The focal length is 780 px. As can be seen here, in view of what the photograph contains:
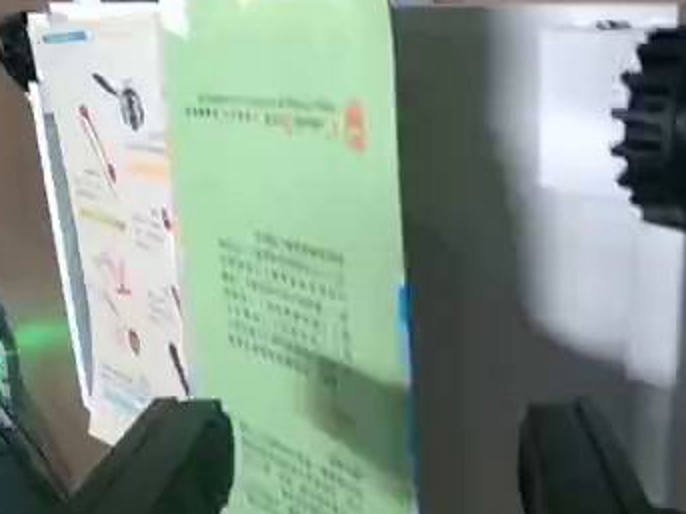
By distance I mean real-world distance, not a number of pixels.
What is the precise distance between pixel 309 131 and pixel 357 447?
0.250ft

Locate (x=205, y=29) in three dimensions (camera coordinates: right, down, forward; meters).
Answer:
(-0.035, -0.058, 0.196)

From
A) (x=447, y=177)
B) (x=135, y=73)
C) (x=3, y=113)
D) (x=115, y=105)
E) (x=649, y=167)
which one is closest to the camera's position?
(x=649, y=167)

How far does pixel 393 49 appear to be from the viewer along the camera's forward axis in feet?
0.489

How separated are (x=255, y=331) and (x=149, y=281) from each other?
0.193m

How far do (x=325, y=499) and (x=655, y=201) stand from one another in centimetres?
11.4

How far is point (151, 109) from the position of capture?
34.4cm

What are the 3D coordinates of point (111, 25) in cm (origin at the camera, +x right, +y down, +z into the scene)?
(-10.5, -10.6, 35.5)

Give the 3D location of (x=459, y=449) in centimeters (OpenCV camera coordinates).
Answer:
(3.6, 5.8, 23.8)

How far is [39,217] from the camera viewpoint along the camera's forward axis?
1.002 meters

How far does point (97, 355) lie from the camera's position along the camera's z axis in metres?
0.483

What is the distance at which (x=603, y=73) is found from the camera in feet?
0.514

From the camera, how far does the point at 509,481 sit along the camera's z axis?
22.6cm

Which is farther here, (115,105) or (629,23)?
(115,105)

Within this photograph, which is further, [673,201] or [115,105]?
[115,105]

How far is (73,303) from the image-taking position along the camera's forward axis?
0.507 metres

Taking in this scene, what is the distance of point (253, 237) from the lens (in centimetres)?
20.2

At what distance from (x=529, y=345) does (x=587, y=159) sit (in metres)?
0.058

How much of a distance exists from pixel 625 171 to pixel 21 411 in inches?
50.89

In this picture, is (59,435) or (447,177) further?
(59,435)

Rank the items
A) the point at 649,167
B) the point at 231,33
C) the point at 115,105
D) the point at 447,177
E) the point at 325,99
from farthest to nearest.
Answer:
the point at 115,105 → the point at 447,177 → the point at 231,33 → the point at 325,99 → the point at 649,167

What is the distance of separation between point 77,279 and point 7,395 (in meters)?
0.900

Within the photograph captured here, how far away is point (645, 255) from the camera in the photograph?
16.0 centimetres
